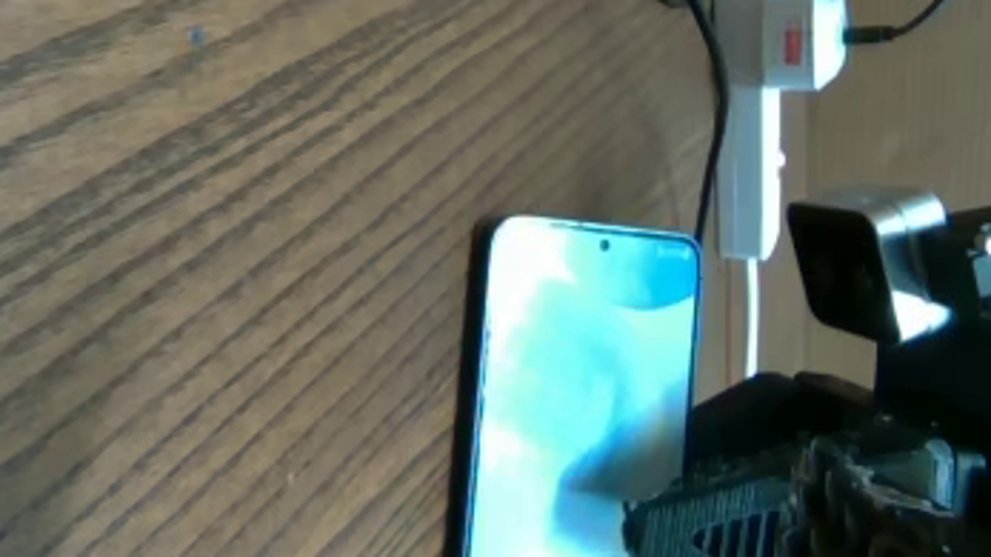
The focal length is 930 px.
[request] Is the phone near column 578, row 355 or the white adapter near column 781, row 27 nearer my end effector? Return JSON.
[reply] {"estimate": "phone"}
